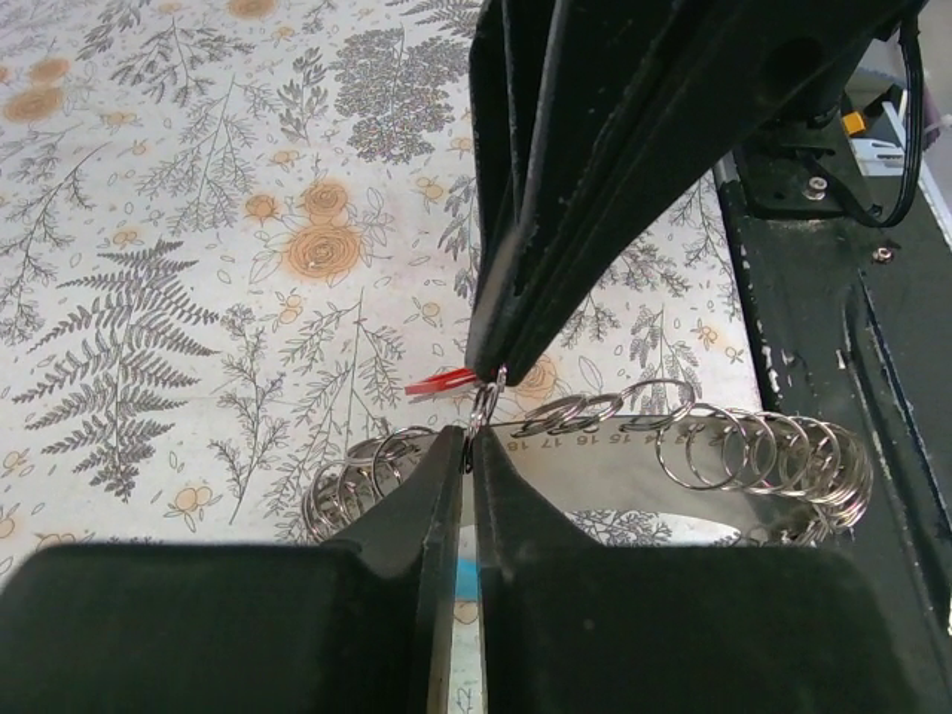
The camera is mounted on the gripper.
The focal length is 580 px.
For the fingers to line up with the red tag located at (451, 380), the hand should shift one centimetre to the left.
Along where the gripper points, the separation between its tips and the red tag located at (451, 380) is ten centimetres.
